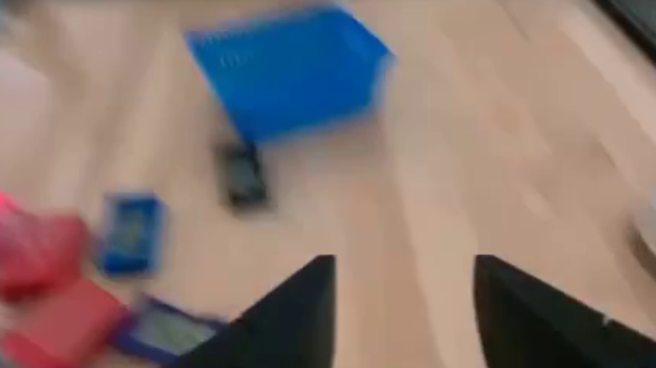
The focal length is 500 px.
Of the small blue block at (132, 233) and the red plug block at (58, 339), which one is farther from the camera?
The small blue block.
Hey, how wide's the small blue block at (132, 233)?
~3.8 cm.
